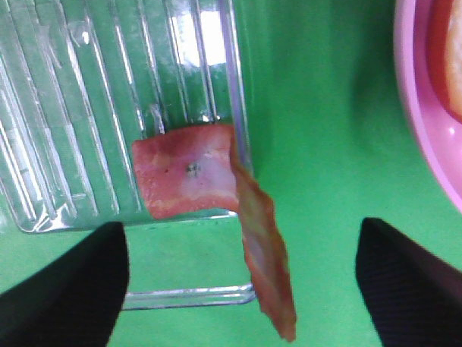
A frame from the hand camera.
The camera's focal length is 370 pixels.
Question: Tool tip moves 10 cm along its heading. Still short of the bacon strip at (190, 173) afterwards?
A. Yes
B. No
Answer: B

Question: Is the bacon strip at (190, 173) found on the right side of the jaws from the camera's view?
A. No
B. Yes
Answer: A

